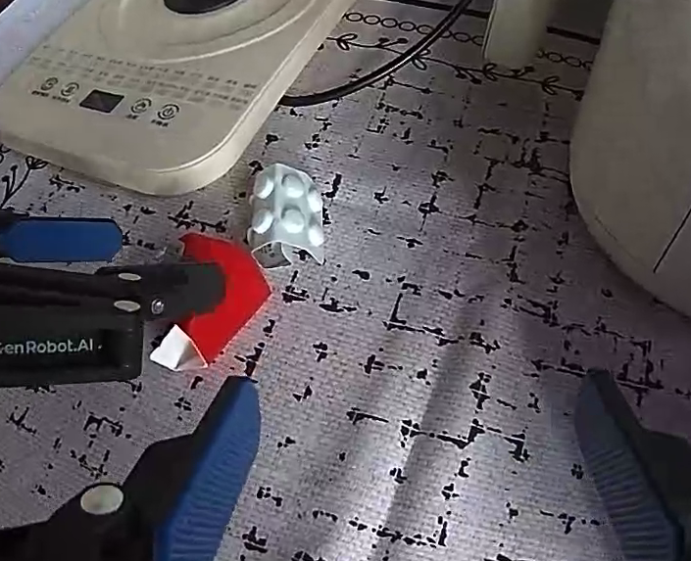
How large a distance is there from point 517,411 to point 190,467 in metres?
0.158

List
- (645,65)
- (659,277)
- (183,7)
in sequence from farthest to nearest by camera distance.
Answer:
(183,7) > (659,277) > (645,65)

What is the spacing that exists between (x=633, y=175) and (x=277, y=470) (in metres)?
0.172

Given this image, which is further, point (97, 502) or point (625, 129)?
point (625, 129)

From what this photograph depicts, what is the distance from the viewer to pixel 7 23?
338mm

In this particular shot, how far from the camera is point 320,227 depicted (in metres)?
0.261

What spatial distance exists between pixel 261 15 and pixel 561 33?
0.619ft

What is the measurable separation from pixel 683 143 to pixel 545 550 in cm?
15.0

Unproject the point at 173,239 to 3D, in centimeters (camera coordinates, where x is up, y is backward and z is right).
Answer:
(1.8, -27.5, -8.1)

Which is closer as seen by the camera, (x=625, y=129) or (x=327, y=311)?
(x=625, y=129)

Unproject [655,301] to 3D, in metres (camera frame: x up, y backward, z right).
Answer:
(-0.011, -0.241, 0.135)

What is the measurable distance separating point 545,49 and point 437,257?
17.1 centimetres

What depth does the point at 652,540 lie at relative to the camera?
7.6 cm

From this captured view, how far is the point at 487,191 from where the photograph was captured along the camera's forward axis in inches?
10.93

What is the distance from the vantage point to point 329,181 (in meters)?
0.285

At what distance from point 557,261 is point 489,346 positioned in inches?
2.16

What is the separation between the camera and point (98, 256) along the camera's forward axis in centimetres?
25.0

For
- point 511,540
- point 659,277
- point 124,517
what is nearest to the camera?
point 124,517

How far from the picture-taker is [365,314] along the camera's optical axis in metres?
0.248

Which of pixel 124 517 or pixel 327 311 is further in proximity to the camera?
pixel 327 311

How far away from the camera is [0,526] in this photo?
0.670 feet

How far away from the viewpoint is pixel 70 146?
0.272 meters

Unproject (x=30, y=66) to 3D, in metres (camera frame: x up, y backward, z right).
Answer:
(0.123, -0.312, -0.194)
